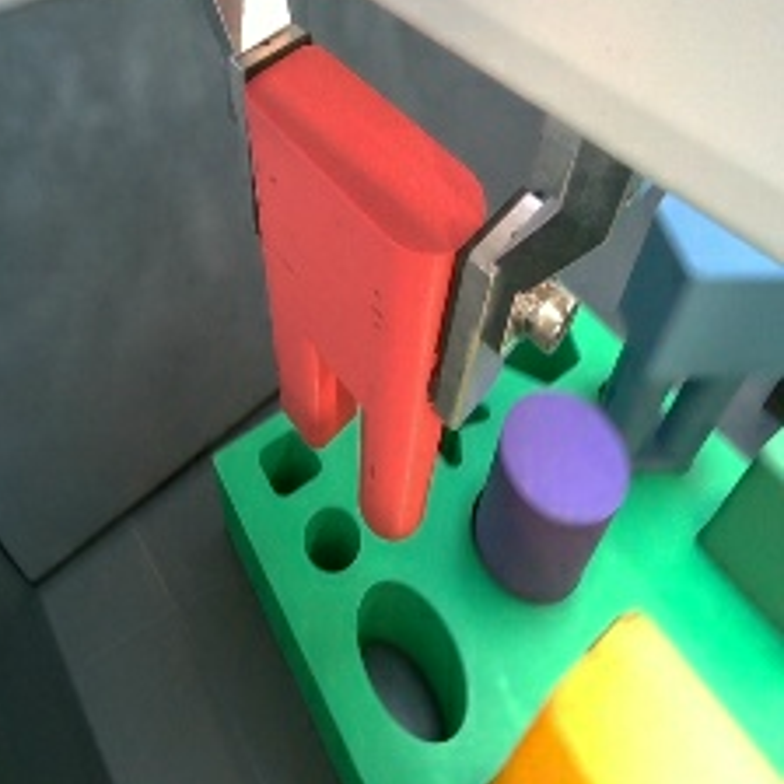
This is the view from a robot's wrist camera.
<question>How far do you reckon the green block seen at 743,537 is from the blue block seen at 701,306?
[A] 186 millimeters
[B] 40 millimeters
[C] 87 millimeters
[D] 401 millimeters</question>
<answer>C</answer>
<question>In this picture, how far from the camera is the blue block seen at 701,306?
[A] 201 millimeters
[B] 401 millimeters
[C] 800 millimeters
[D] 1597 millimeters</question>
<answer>A</answer>
